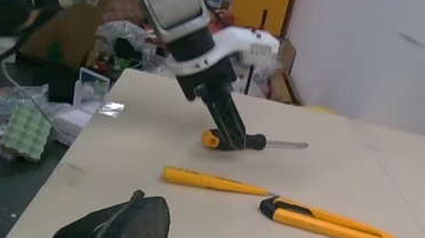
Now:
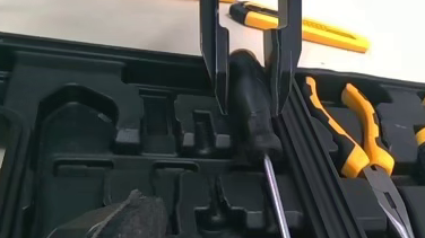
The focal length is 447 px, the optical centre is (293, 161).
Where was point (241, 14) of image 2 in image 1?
[270, 210]
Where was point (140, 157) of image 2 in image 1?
out of view
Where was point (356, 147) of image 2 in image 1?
out of view
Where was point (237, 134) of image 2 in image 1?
out of view
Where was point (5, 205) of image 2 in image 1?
out of view
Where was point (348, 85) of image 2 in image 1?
out of view
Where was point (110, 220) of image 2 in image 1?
on the gripper
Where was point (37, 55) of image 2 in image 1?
out of view
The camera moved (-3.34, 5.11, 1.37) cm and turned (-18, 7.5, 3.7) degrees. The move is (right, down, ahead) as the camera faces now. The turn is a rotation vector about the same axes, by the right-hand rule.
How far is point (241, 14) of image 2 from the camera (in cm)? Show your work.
Same point in image 1: (270, 210)
Lens distortion: small
Corrected for the turn = (270, 210) rotated by (18, -7.5, -3.7) degrees = (208, 71)
Shift in y = 71 - 14 = 57 px
Pixels from centre = 71 - 161 = -90 px
Depth = (focal length × move down - pixels from centre × move ahead) / shift = (447 × 5.11 - (-90) × 1.37) / 57 = (2284.17 - (-123.3)) / 57 = 2407.47 / 57 = 42.2 cm
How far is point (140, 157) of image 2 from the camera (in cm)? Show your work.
Same point in image 1: out of view, so can't triangulate
Depth ≈ 24.2 cm
